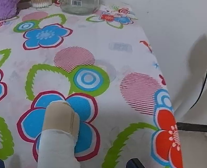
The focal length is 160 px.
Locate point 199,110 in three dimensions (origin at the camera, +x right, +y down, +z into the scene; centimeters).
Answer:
(60.1, 12.1, 84.4)

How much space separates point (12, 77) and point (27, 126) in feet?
0.255

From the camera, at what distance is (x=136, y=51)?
9.51 inches

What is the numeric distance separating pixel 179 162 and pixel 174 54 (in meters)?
0.511

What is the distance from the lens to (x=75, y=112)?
0.143m

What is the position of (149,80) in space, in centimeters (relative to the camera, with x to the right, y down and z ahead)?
(6.0, -0.6, 20.1)

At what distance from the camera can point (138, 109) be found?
166mm

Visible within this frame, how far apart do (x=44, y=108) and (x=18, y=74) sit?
2.64 inches

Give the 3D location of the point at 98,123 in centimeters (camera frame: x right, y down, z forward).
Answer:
(-0.4, 3.7, 14.7)

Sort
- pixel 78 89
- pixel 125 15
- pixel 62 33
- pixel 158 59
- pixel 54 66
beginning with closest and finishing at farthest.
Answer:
1. pixel 78 89
2. pixel 54 66
3. pixel 62 33
4. pixel 125 15
5. pixel 158 59

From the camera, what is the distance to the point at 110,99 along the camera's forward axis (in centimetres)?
17.0

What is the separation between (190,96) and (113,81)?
1.478 feet

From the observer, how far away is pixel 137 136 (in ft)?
0.470

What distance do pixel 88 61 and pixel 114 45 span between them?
61 millimetres

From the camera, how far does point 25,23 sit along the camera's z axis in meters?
0.285

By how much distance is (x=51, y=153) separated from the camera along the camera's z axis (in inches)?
4.11

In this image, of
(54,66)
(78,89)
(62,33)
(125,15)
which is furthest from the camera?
(125,15)

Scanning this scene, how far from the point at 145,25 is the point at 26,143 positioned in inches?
19.19

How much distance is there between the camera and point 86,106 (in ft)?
0.522

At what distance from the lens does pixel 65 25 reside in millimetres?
279

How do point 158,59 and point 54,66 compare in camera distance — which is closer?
point 54,66

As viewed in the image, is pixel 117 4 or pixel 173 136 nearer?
pixel 173 136

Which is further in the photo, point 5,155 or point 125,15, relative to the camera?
point 125,15
